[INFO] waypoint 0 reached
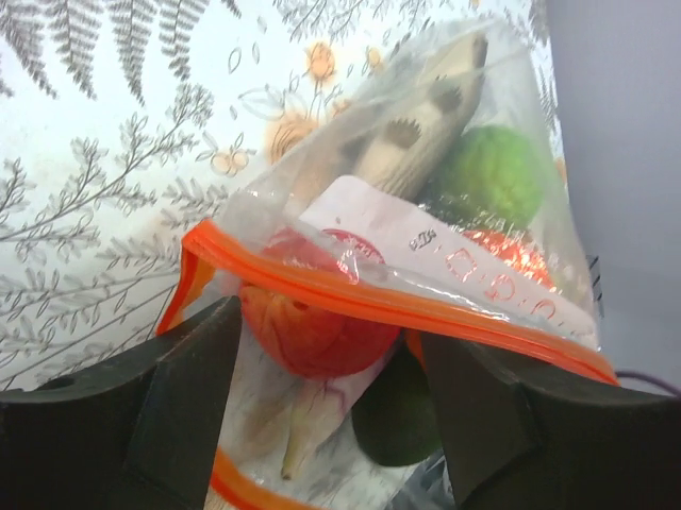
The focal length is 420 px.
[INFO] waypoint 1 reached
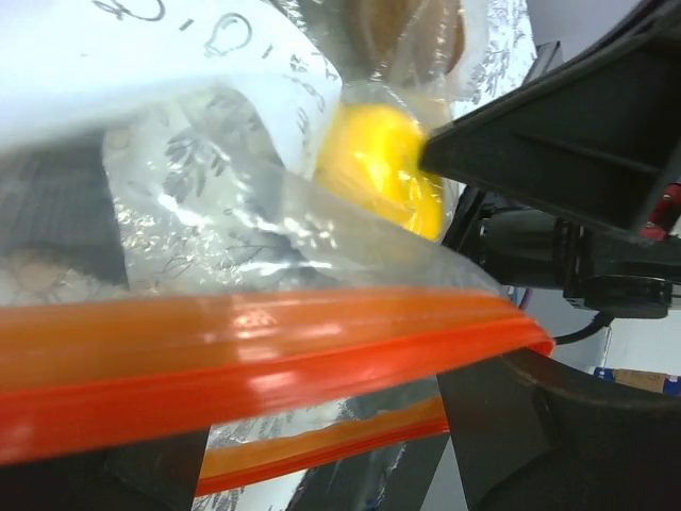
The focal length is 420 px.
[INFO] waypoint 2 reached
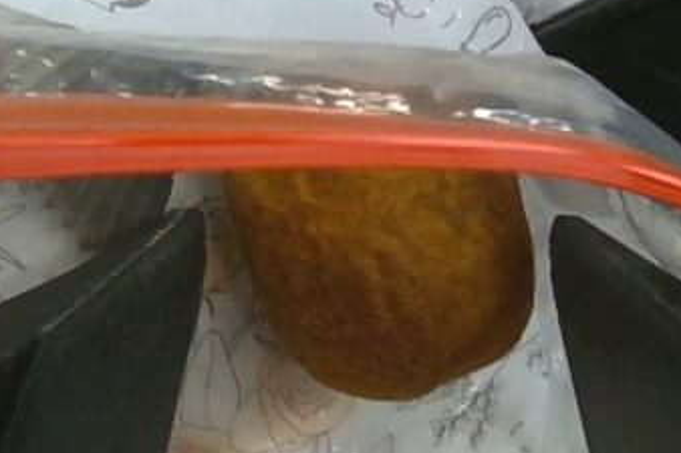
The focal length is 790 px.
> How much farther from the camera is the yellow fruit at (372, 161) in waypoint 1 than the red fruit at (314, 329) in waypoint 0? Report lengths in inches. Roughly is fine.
1 in
